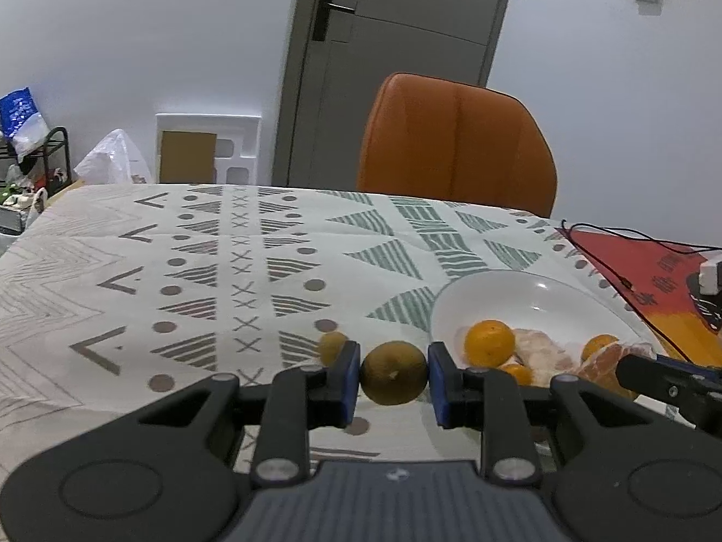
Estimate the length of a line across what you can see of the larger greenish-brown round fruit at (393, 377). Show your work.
True size ~ 2.1 cm
Endpoints: (389, 341), (396, 404)
Size in pixels = sqrt((396 - 389)**2 + (404 - 341)**2) = 63 px
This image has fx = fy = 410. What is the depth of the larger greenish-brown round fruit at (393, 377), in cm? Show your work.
Distance from the camera = focal length * true size / size in pixels = 410 * 2.1 / 63 = 13.7 cm
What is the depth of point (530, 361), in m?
0.303
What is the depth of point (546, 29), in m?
1.297
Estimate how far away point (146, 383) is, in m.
0.222
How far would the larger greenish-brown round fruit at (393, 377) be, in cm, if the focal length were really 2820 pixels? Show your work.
Distance from the camera = focal length * true size / size in pixels = 2820 * 2.1 / 63 = 94.0 cm
